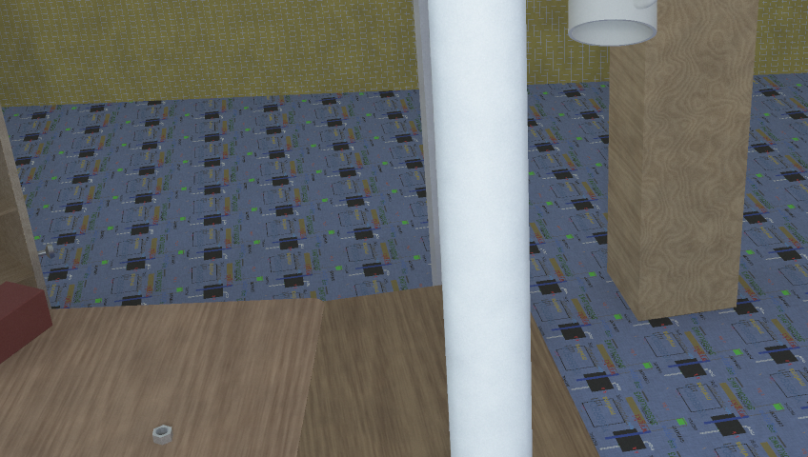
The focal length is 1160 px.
> In the actual world, the nut near <162, 434> is how far from pixel <468, 455>?
Options: 116.2 cm | 54.9 cm
54.9 cm
> Camera distance of the nut near <162, 434>?
Options: 50.4 cm | 103.1 cm
103.1 cm
> What's the spatial distance between pixel <217, 92> and pixel <367, 288>?
Options: 97.9 cm | 66.9 cm | 45.7 cm | 143.2 cm
143.2 cm
> How far off is pixel <217, 92> from whoever took this picture?
Options: 1107.7 cm | 388.8 cm | 781.4 cm | 551.2 cm
388.8 cm
> So how far away from us is pixel <161, 443> in this picture?
Options: 22.3 cm | 47.6 cm | 101.8 cm
101.8 cm
> What's the camera's distance to pixel <468, 455>?
Options: 31.2 cm | 166.9 cm | 95.5 cm | 54.6 cm
54.6 cm
> What's the spatial distance between pixel <161, 443> and pixel <18, 333>?
Options: 52.1 cm | 24.6 cm | 16.9 cm | 35.8 cm
24.6 cm
